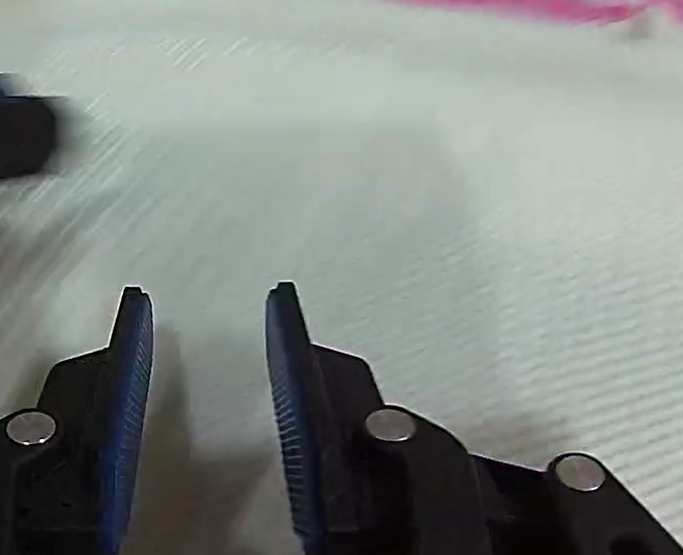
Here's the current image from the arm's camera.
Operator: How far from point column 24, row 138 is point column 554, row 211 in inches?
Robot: 6.4
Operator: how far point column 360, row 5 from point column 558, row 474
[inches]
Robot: 9.8
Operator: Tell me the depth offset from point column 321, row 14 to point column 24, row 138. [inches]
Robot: -4.9
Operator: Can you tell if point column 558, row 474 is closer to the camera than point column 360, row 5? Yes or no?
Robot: Yes
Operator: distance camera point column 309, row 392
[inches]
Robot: 3.7
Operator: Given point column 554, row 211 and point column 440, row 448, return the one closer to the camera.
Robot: point column 440, row 448
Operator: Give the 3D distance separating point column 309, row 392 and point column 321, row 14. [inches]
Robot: 8.7
